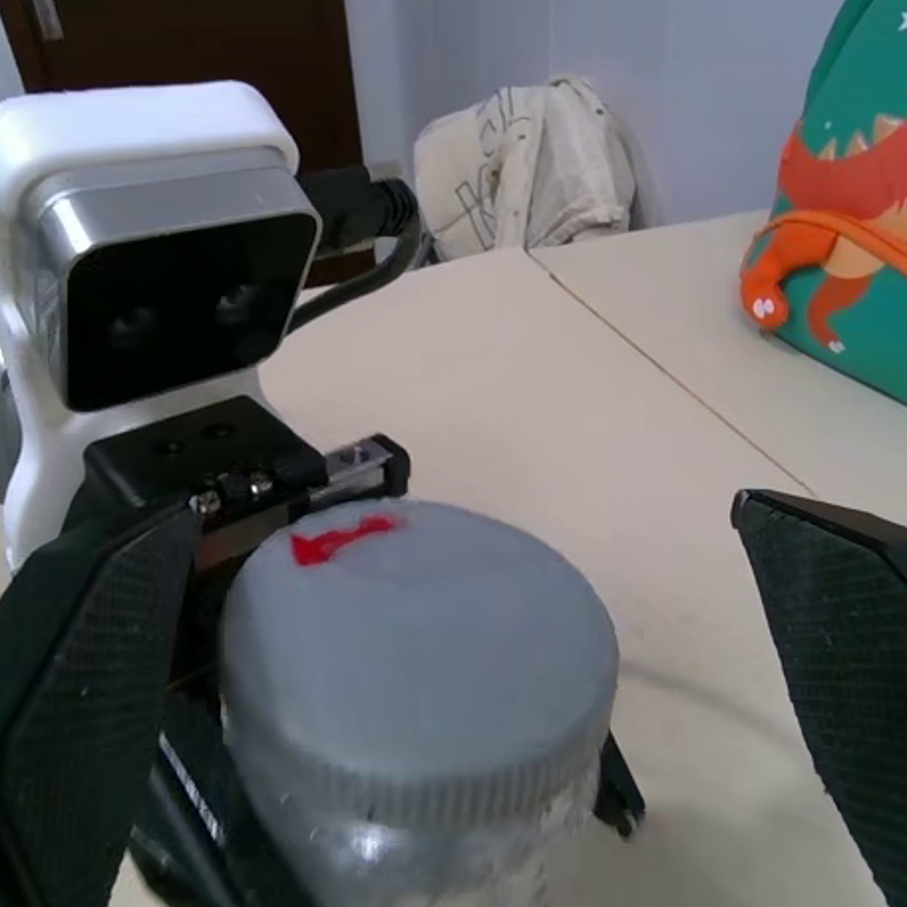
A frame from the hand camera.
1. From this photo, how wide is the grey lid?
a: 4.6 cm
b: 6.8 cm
a
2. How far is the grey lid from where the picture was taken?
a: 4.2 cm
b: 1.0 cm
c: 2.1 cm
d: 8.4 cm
d
